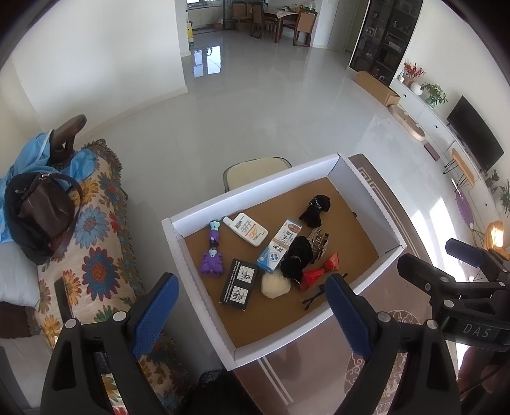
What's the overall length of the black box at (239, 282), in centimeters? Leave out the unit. 9.9
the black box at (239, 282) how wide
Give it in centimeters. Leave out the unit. 5.8
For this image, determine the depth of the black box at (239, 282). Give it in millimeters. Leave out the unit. 397
